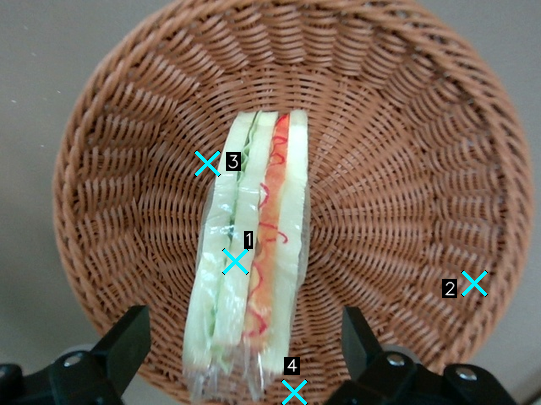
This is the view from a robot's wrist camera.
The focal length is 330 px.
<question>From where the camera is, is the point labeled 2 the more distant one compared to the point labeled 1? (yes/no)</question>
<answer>Yes</answer>
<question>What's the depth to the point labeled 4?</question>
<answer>Approximately 9.7 in</answer>
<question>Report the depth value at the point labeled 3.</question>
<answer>Approximately 9.1 in</answer>
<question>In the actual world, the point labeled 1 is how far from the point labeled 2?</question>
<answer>Approximately 6.3 in</answer>
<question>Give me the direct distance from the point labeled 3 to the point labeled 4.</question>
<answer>Approximately 7.2 in</answer>
